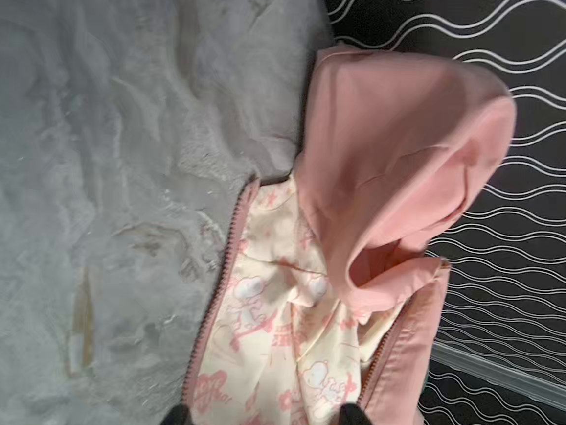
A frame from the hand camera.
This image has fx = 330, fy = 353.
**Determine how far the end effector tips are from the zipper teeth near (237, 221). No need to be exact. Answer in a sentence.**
Distance is 160 mm.

